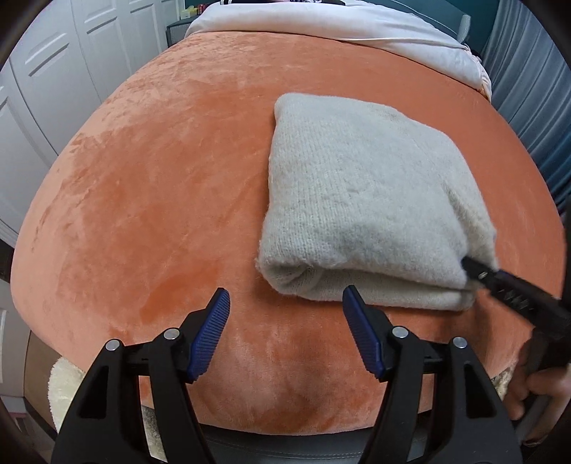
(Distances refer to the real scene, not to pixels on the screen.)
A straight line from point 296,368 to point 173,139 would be 31 centimeters long.
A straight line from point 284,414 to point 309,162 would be 21 centimeters long.
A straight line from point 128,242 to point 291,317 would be 18 centimeters long.
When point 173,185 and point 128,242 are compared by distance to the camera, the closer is point 128,242.
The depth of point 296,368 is 15 centimeters.
